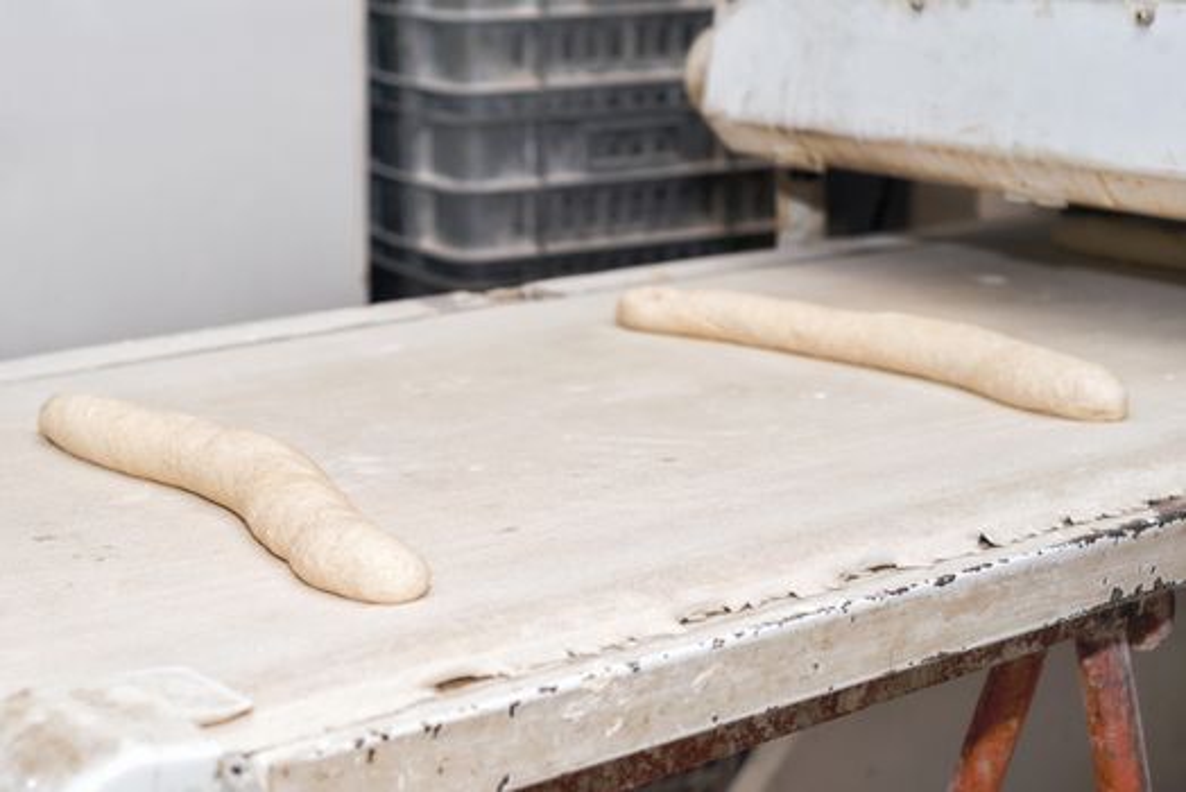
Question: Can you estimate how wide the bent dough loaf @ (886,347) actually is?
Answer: 0.05m, roughly.

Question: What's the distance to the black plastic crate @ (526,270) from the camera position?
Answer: It's roughly 3.31m from the lens.

